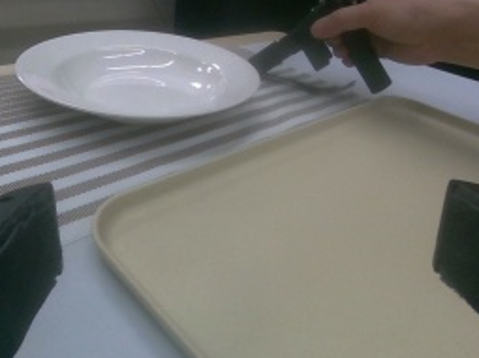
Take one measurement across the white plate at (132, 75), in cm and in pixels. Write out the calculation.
Real span ≈ 20.7 cm
Opposite edges: (15, 67), (259, 86)
Span in pixels = √((259 − 15)² + (86 − 67)²) = 245 px
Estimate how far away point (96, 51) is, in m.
0.415
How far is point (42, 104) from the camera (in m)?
0.359
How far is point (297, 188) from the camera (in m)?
0.288
